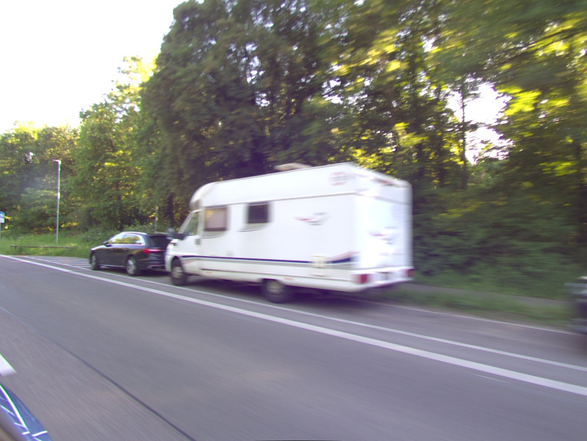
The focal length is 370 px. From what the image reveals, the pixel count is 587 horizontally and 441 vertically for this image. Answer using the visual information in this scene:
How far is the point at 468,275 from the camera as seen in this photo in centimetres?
1173

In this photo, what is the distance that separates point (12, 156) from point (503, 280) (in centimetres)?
5930

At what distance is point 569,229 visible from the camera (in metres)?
10.0

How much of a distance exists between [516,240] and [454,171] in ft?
14.5

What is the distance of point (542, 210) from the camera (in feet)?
36.3

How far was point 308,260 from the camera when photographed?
697 centimetres

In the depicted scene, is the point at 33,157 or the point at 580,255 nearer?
the point at 580,255

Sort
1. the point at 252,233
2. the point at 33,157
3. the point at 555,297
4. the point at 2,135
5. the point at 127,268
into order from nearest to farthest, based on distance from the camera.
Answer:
the point at 252,233 < the point at 555,297 < the point at 127,268 < the point at 2,135 < the point at 33,157

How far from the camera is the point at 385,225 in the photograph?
710cm

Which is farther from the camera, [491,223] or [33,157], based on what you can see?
[33,157]

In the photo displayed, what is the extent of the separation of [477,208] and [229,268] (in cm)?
866

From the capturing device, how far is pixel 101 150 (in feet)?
118

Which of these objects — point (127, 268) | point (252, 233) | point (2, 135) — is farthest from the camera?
point (2, 135)

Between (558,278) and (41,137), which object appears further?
(41,137)

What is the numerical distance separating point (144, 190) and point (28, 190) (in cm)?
2858

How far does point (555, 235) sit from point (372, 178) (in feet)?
23.0

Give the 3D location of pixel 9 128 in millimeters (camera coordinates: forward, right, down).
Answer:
(60756, -46421, -14676)

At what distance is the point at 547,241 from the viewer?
10149 millimetres

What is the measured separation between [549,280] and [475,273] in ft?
6.14

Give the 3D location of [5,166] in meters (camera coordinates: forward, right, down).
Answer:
(49.13, -38.06, -6.91)

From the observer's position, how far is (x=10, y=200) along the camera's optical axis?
168ft

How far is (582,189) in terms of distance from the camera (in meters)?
14.5

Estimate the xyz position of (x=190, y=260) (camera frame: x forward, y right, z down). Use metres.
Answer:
(9.61, -2.68, 1.01)
